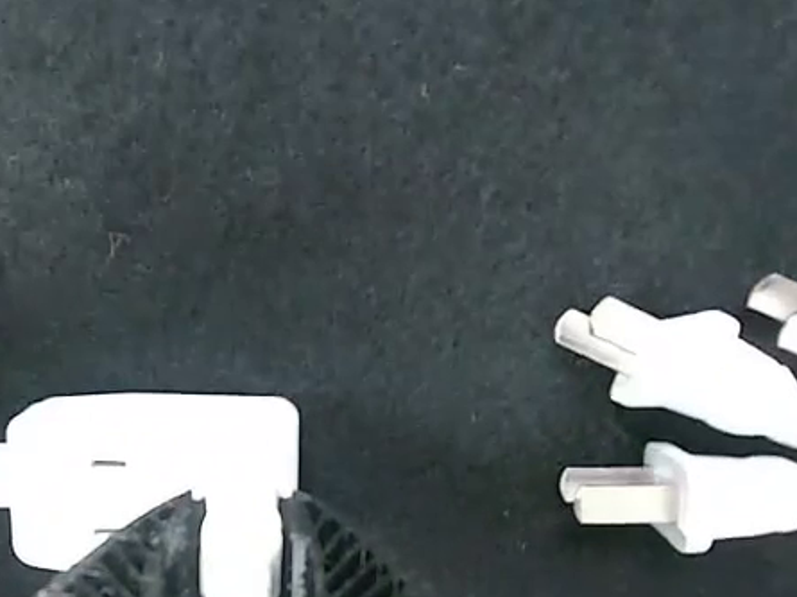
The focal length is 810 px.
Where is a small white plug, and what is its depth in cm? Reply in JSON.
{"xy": [699, 501], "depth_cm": 13.0}
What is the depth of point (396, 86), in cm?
13.5
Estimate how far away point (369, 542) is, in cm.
11.8
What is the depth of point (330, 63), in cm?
13.5
